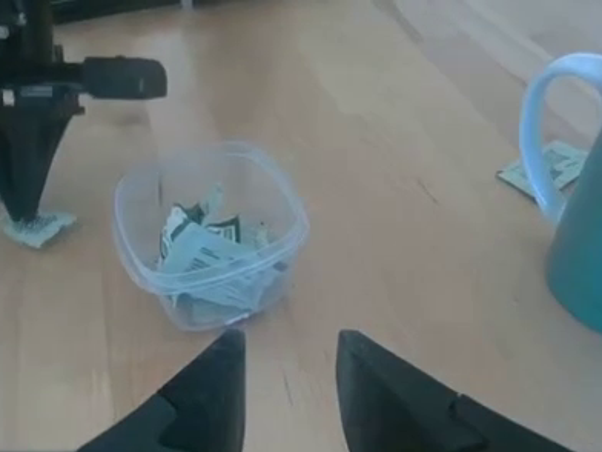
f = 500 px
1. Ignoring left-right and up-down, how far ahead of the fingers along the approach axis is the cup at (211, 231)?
0.134 meters along the approach axis.
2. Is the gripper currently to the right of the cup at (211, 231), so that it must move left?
yes
